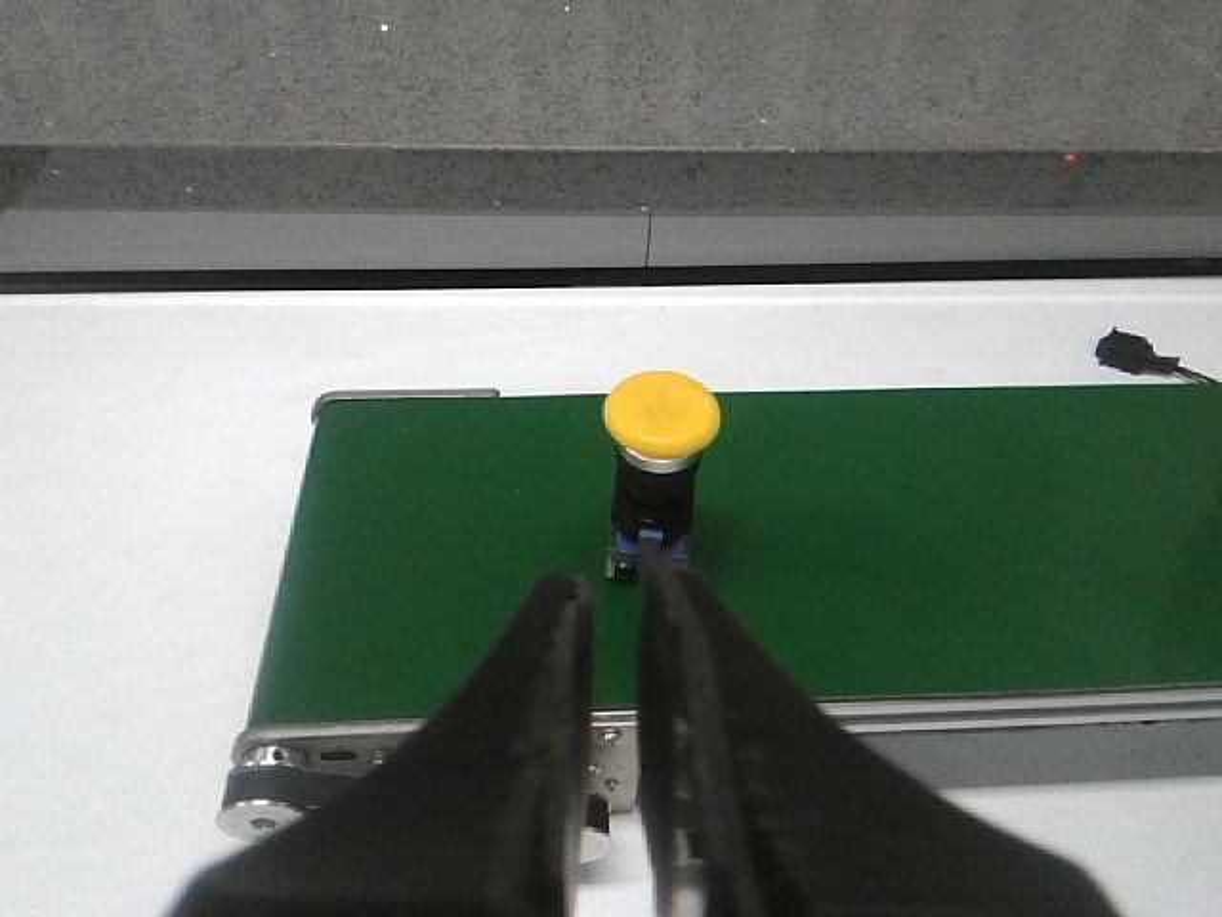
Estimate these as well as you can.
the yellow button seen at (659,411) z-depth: 291mm
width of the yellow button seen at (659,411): 36mm
